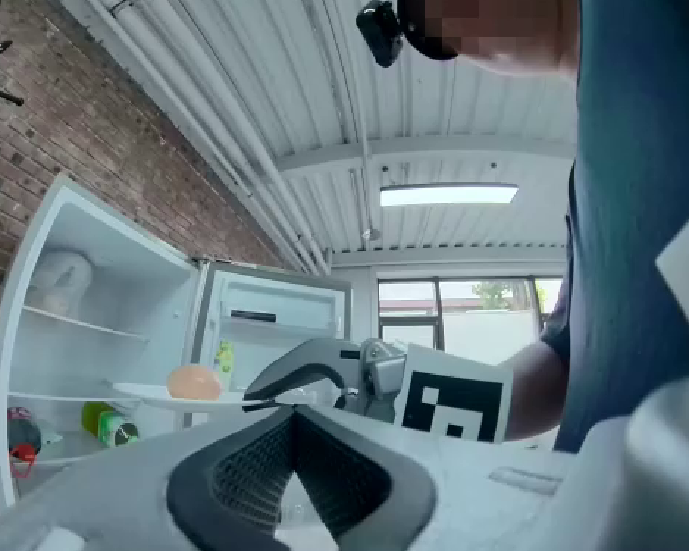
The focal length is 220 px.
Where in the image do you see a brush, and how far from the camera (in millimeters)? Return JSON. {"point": null, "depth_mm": null}
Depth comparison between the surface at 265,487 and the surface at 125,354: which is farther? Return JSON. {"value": "surface at 125,354"}
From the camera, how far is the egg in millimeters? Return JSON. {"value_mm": 155}
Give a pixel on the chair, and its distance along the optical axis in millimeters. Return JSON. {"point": null, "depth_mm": null}
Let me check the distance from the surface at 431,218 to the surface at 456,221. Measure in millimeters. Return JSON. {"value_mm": 358}
